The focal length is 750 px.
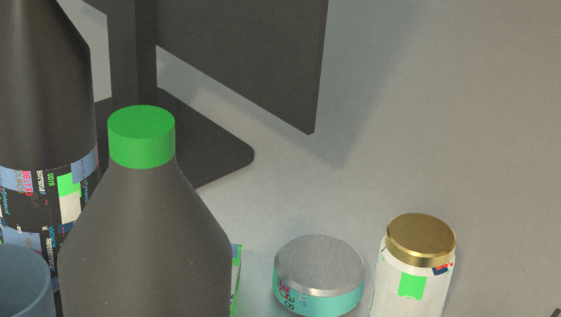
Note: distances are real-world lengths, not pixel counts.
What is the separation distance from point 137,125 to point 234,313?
37.1cm

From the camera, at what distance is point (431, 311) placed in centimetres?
63.7

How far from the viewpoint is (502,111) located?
1.026m

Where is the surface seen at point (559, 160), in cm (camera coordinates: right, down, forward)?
(34.6, 0.2, 93.1)

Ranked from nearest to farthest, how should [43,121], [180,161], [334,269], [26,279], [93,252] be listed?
[93,252] < [43,121] < [26,279] < [334,269] < [180,161]

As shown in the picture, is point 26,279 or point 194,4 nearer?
point 26,279

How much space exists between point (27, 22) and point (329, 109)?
0.534 m

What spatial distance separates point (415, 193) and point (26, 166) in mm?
447

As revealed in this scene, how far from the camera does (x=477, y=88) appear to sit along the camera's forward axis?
1.081 meters

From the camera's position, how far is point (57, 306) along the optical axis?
2.126ft

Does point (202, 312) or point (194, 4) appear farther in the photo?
point (194, 4)

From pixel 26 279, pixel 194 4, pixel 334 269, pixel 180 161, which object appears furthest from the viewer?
pixel 180 161

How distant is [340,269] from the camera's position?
679 millimetres

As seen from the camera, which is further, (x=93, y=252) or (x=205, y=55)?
(x=205, y=55)

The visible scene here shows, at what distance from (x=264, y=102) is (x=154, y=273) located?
14.65 inches

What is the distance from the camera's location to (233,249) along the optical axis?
27.00 inches

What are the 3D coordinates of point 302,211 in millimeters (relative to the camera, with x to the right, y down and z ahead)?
(24, 57, 806)

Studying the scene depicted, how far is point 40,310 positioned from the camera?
21.00 inches

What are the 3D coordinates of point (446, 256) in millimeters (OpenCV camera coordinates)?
(135, 80, 610)

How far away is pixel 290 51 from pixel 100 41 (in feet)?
1.833

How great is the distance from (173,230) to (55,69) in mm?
238

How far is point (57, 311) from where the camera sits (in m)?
0.651

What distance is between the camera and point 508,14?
1330mm
